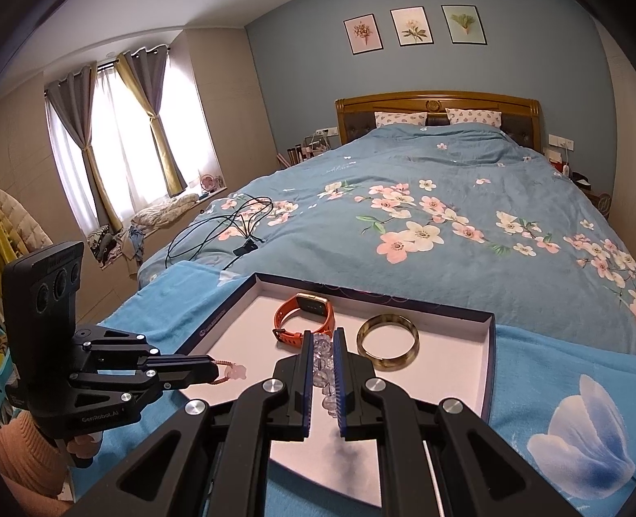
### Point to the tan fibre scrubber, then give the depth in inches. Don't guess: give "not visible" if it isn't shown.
not visible

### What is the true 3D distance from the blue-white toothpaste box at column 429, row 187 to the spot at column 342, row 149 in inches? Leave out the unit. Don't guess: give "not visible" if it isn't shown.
not visible

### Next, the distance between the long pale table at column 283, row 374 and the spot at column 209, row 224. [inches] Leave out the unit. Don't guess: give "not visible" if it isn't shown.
not visible

### Measured from the camera, is the spot at column 431, row 98 farther than the spot at column 421, row 171?
yes

### How far is the orange watch from where the picture was taken in inches? Leave out the unit. Don't guess: give "not visible" if it isn't shown.
11.3

